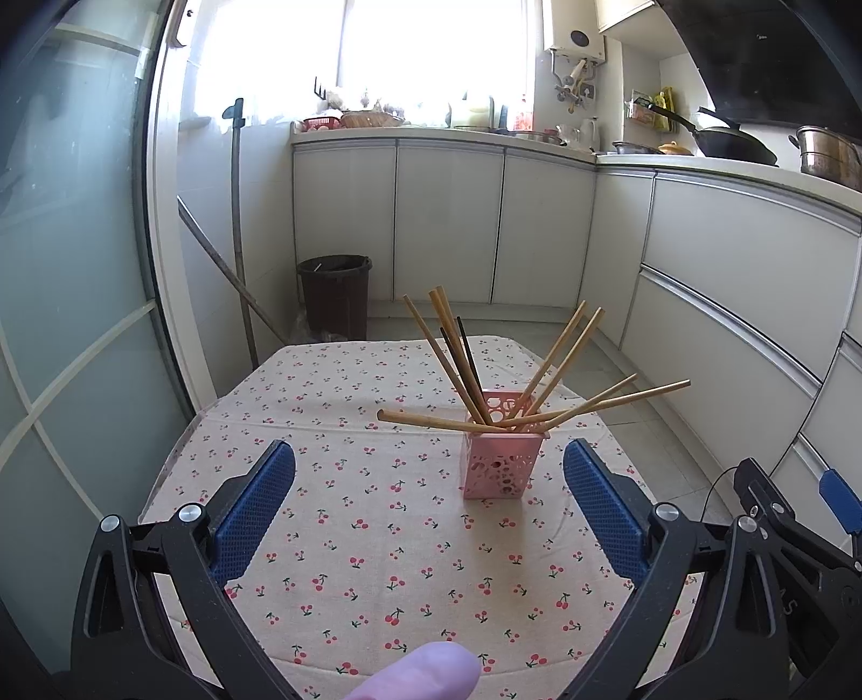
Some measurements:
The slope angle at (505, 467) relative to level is 88°.
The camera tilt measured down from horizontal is 29°.
